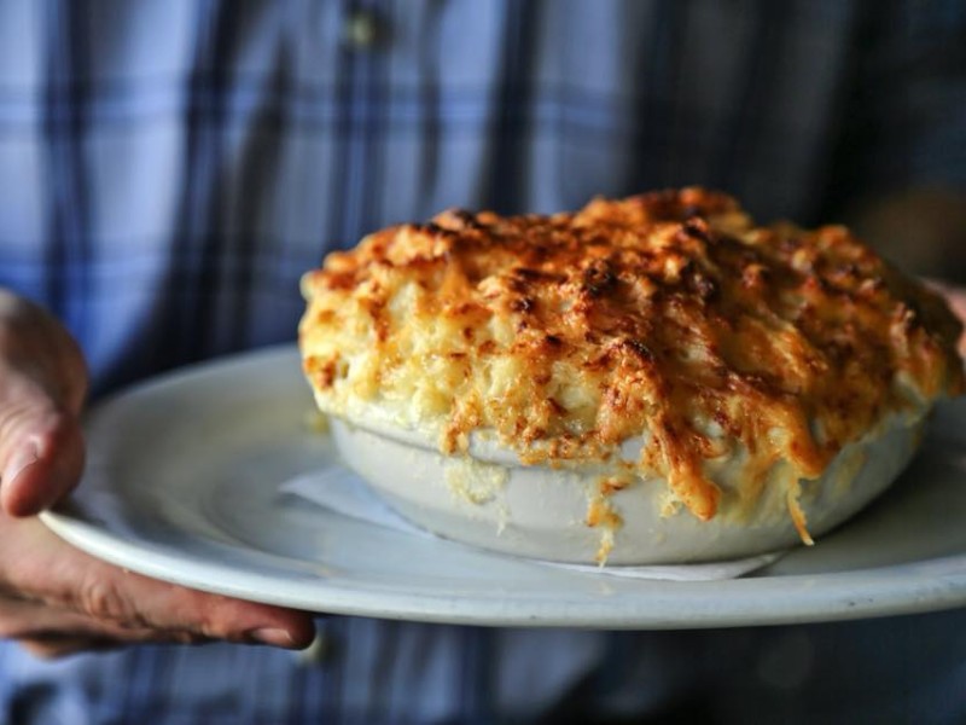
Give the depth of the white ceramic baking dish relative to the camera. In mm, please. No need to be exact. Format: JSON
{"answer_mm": 428}

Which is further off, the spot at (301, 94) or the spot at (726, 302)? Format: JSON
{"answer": "spot at (301, 94)"}

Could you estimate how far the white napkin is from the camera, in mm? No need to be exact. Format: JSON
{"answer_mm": 478}

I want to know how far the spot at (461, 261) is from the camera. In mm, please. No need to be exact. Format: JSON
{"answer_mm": 470}

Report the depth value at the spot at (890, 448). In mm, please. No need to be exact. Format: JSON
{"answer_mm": 451}

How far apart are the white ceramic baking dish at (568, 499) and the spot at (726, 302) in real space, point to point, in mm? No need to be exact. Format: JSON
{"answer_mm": 72}

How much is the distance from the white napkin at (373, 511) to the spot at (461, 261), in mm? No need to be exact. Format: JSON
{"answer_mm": 76}

